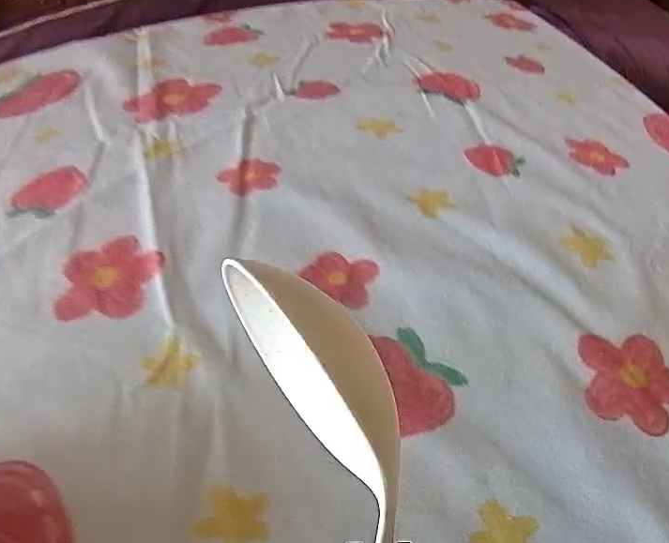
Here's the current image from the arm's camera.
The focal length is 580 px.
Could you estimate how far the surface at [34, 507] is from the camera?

18 centimetres

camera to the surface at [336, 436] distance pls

11 centimetres

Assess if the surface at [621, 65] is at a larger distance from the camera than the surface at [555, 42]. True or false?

true

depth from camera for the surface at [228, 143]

34 centimetres

